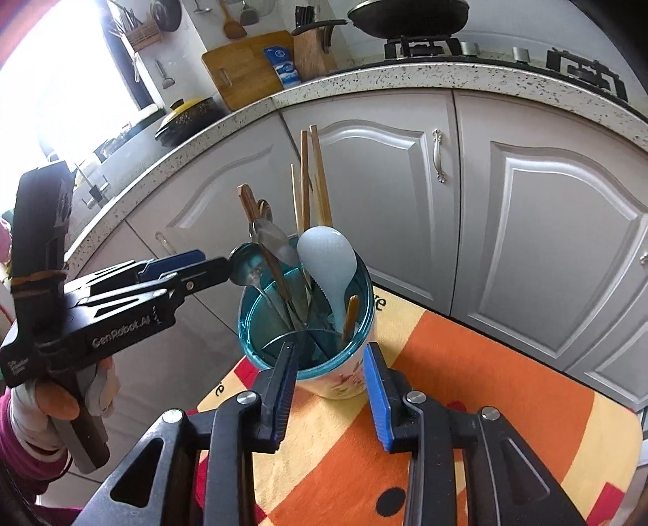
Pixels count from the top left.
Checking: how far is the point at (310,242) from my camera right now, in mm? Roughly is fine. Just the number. 199
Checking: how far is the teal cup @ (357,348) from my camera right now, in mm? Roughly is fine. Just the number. 170
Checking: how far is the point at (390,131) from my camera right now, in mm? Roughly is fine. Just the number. 404
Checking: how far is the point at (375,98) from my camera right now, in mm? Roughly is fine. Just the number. 357
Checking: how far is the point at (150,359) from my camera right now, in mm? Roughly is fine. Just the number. 534
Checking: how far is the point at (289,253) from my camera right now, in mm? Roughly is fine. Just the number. 205
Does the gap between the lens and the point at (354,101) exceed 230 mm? yes
